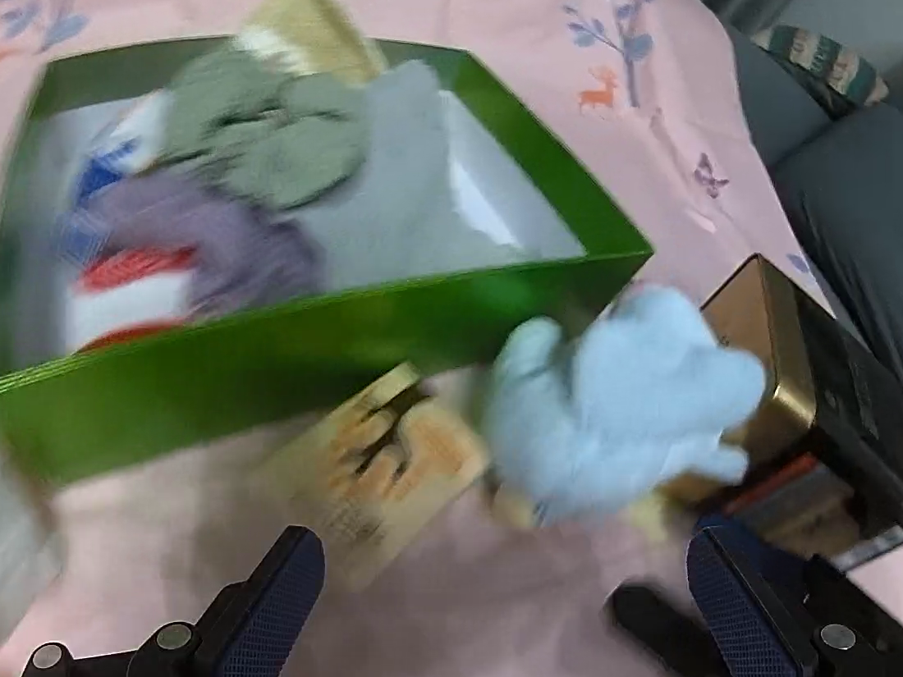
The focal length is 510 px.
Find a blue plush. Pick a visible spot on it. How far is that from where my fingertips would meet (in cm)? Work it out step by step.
Where the fingertips would meet: pixel (506, 523), depth ≈ 13.1 cm
Blue plush: pixel (620, 406), depth ≈ 15.7 cm
Ahead = object depth - fingertip depth = 15.7 - 13.1 = 2.6 cm
Right of the fingertips ≈ 3.6 cm
Down from the fingertips ≈ -3.0 cm
Distance = sqrt(ahead^2 + right^2 + down^2) = sqrt(2.6^2 + 3.6^2 + (-3.0)^2) = 5.4 cm
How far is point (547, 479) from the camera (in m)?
0.162
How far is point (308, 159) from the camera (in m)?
0.147
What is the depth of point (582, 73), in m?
0.461
